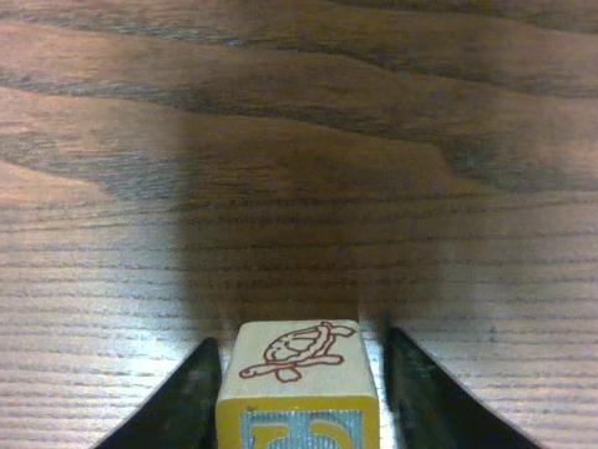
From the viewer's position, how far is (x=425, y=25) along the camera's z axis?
3.41 inches

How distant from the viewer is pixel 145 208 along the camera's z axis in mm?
96

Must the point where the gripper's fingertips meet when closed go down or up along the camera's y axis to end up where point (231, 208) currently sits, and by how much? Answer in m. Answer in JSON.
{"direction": "up", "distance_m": 0.038}

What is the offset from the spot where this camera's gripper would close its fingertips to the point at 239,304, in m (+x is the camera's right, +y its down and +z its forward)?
(-0.013, -0.014, 0.006)

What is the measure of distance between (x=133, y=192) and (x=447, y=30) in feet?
0.261

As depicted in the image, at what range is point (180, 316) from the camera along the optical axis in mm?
102

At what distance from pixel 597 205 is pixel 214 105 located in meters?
0.091

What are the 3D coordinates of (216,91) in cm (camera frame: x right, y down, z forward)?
(-1.9, -3.0, 9.0)

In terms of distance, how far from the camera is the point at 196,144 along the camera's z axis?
9.3 centimetres

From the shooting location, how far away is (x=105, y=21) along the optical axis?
88 millimetres

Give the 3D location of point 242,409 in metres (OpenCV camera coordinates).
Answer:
(-0.010, 0.033, 0.073)

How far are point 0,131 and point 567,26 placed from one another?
129mm

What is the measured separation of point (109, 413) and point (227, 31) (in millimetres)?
102

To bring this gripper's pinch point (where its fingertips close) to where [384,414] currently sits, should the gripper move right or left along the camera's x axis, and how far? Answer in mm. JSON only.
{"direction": "right", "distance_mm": 23}

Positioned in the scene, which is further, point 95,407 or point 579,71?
point 95,407

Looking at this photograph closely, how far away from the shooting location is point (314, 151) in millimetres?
93

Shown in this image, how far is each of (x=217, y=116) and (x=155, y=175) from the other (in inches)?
0.80

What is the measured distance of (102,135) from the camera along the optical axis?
0.093 m

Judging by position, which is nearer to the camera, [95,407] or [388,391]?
[388,391]

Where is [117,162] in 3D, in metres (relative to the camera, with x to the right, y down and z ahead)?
(-0.043, -0.015, 0.094)

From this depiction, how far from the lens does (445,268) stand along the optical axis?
98 millimetres

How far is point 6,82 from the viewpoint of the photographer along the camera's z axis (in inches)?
3.57

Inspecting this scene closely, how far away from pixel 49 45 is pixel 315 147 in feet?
0.210

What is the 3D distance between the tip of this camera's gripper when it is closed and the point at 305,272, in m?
0.023
